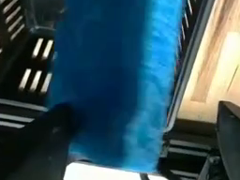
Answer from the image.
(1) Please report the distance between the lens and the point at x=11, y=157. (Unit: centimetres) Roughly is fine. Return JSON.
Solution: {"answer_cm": 7}
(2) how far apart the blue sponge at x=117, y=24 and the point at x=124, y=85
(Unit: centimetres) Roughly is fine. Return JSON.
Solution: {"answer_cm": 2}
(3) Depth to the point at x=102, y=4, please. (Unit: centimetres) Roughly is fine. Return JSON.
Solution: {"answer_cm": 10}
